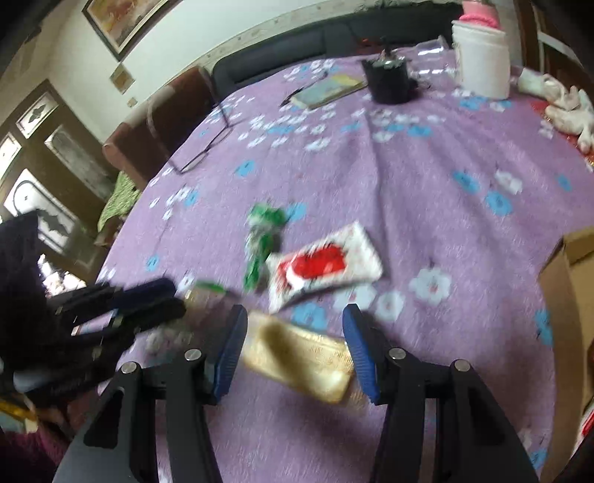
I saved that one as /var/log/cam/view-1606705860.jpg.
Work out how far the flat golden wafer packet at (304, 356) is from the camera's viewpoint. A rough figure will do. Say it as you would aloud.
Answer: Twelve centimetres
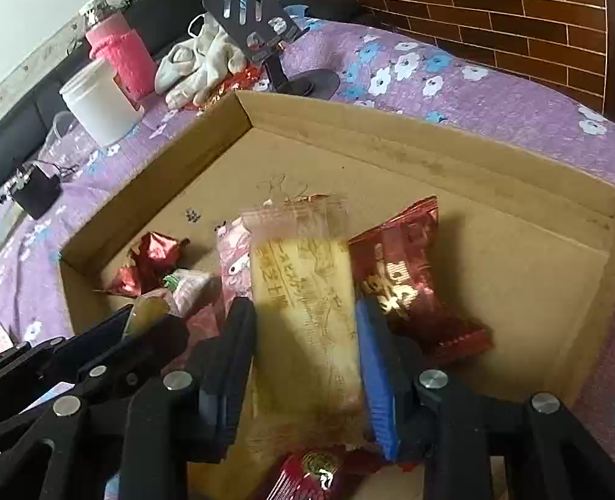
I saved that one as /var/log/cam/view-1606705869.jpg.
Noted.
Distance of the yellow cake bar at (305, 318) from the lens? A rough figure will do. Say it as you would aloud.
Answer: Twelve centimetres
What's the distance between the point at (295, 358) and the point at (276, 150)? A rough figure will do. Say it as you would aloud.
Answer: Twenty centimetres
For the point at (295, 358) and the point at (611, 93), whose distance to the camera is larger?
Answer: The point at (611, 93)
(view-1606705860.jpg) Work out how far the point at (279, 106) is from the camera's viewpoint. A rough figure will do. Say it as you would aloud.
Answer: Thirty-three centimetres
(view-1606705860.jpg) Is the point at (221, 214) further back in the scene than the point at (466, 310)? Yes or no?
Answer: Yes
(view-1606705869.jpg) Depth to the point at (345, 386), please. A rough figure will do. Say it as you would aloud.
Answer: Eleven centimetres
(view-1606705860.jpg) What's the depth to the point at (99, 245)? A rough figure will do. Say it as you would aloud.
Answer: One hundred forty centimetres
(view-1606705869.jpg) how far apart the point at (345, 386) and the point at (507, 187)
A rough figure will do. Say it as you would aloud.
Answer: Twelve centimetres
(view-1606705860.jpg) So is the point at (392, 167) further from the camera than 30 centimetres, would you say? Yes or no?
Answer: No
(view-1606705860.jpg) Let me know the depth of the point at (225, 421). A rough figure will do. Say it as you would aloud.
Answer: Twelve centimetres
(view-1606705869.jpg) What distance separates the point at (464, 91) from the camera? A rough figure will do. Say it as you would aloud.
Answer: Twenty-one centimetres
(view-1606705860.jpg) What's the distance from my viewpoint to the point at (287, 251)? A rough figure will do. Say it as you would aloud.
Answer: Seventeen centimetres
